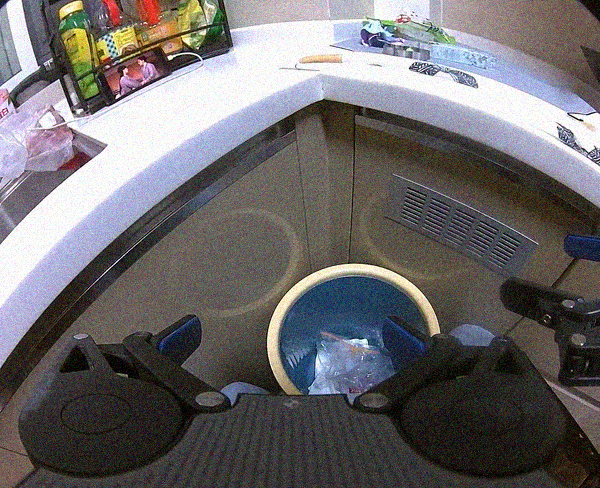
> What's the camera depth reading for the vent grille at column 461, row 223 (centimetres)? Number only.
33.7
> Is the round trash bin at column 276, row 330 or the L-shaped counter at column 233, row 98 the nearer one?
L-shaped counter
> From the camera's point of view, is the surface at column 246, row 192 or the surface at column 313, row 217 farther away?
surface at column 313, row 217
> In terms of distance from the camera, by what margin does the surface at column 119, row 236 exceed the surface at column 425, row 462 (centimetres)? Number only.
16.6
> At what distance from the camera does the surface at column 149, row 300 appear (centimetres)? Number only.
25.7
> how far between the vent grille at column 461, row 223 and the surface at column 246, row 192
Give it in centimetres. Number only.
29.1
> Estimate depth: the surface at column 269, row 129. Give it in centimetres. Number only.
29.6
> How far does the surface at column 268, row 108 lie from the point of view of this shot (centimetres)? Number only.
26.7
